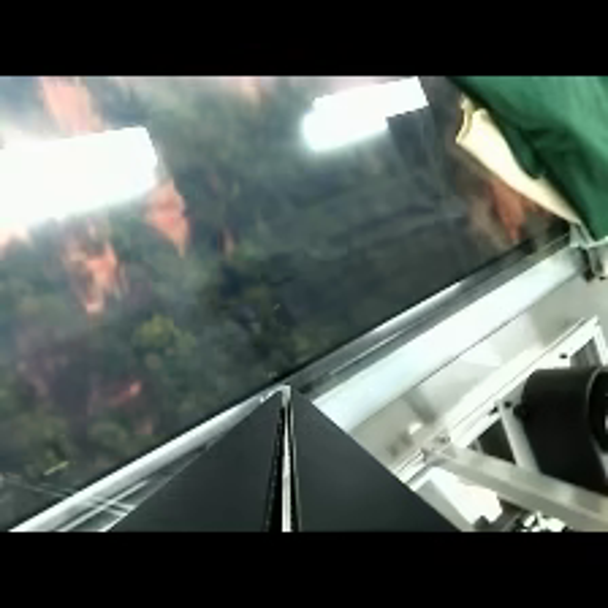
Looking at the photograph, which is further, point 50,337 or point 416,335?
point 416,335

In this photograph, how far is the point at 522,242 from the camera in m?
0.765

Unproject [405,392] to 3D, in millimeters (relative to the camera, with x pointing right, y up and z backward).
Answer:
(112, -71, -599)

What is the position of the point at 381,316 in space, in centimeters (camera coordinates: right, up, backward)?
(9.1, -0.2, -60.9)

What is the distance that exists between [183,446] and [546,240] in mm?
545

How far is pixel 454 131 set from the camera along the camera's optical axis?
0.705 metres

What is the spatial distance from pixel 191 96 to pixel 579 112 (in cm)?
45.3

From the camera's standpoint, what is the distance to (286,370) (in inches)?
21.07

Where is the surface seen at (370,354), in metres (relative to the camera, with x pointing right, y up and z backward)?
(0.079, -0.036, -0.590)

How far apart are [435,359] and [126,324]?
0.314 metres

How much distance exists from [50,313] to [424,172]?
1.348ft

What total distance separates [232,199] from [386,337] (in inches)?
7.86

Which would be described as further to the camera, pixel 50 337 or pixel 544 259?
pixel 544 259

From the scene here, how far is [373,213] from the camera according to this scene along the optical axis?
24.22 inches

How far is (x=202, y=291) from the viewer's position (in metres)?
0.493

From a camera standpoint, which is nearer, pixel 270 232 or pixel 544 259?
pixel 270 232

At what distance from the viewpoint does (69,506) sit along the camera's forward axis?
1.366 feet

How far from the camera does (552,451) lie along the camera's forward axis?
25.99 inches

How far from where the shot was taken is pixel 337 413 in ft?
1.790

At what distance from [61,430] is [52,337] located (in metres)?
0.060

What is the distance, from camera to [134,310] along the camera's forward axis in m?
0.458
